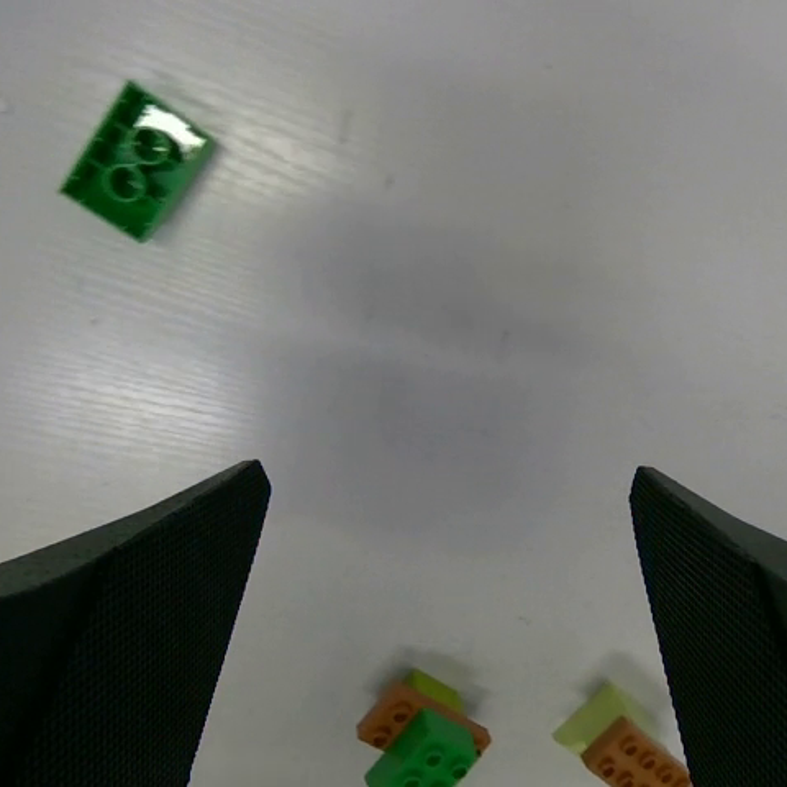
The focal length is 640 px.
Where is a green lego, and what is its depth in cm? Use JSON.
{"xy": [143, 156], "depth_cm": 23.1}
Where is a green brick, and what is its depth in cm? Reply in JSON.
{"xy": [420, 681], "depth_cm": 33.6}
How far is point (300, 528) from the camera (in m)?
0.305
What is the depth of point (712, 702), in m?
0.101
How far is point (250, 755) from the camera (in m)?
0.332
